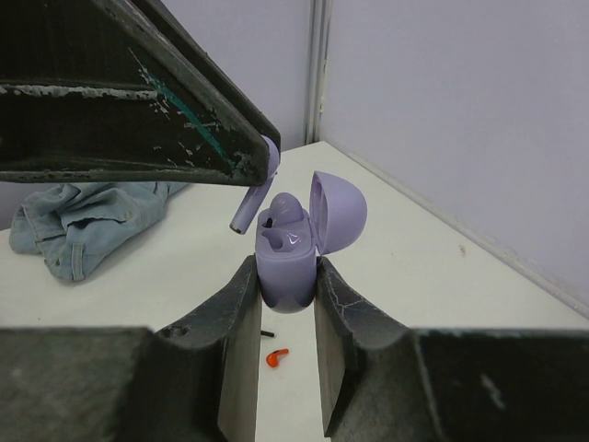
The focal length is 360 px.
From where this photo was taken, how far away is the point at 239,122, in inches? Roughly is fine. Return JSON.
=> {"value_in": 4}
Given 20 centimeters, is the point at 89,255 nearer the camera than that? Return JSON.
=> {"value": false}
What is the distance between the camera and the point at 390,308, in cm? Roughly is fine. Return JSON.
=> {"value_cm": 52}
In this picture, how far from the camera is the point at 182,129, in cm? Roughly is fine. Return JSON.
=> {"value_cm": 10}
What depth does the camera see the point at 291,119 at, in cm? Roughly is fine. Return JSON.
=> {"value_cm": 89}
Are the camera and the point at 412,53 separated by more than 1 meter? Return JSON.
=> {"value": false}
